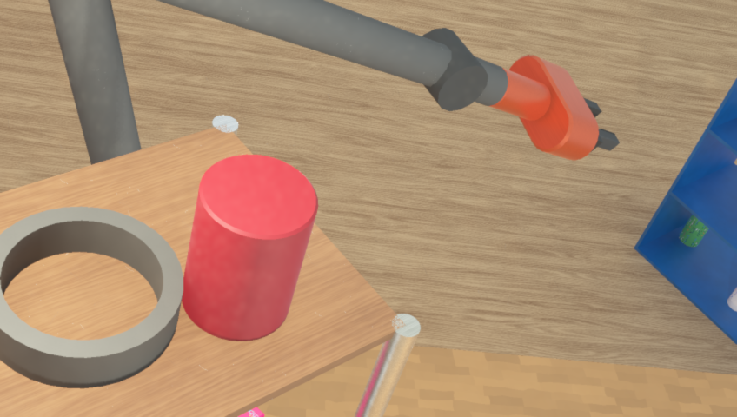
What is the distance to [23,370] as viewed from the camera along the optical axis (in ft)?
1.568

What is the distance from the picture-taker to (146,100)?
100.34 inches

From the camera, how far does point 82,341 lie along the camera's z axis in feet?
1.551

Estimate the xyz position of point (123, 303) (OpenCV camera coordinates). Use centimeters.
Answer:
(-12.4, 4.8, 52.4)

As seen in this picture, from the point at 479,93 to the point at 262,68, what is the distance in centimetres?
178.6

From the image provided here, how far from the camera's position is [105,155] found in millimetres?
856

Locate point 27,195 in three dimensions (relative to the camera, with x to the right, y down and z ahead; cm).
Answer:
(-18.5, -0.7, 56.0)

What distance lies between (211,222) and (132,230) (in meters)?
0.072

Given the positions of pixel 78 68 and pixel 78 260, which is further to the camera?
pixel 78 68

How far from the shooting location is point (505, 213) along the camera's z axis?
8.424 ft

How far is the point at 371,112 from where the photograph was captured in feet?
8.946

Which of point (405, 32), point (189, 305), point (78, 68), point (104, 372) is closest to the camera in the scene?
point (104, 372)

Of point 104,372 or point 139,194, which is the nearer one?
point 104,372

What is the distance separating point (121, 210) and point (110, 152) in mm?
298

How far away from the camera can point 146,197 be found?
580mm

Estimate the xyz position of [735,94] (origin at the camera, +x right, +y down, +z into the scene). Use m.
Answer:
(0.803, -0.250, 2.263)

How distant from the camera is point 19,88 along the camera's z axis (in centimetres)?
247.1

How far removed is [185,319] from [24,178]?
6.130 feet

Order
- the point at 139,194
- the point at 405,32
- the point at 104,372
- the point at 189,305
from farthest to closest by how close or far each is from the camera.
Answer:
the point at 405,32, the point at 139,194, the point at 189,305, the point at 104,372

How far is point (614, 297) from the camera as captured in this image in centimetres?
244.5

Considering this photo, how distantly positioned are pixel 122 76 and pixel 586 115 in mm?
529

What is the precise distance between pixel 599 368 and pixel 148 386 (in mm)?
999

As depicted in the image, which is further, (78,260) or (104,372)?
(78,260)
